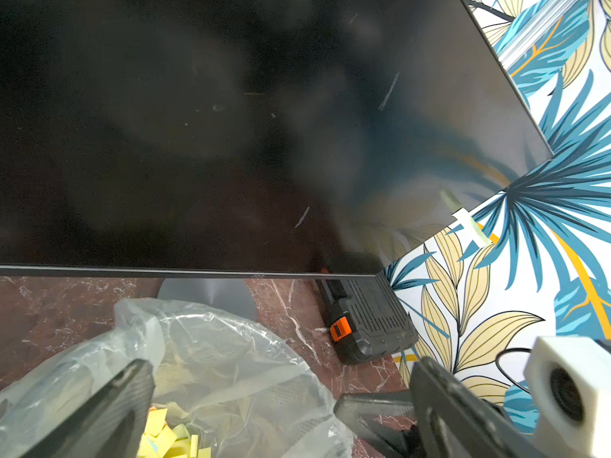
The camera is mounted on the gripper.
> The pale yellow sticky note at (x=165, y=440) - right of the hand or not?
No.
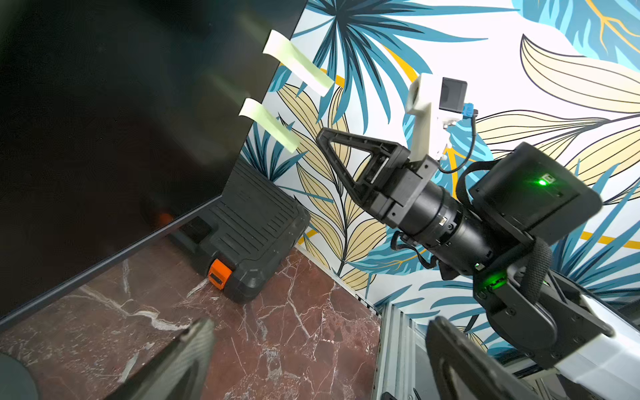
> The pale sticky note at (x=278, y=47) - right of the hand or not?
No.
